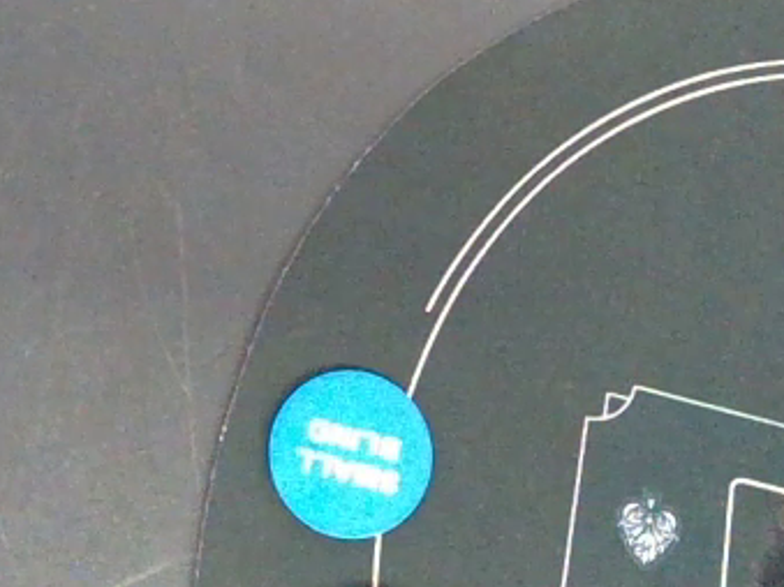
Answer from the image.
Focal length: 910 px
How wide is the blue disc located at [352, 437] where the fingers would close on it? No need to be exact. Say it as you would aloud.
Five centimetres.
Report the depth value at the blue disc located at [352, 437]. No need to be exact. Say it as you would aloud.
Twenty-seven centimetres.
